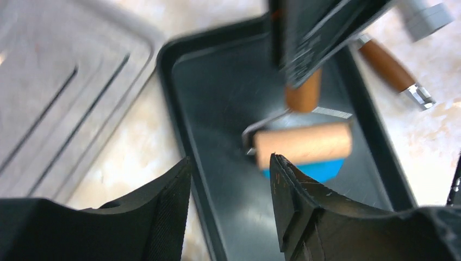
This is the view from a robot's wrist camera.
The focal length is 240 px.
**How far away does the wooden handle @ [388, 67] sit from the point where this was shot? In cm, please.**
29.7 cm

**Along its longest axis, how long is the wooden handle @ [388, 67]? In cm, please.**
7.7 cm

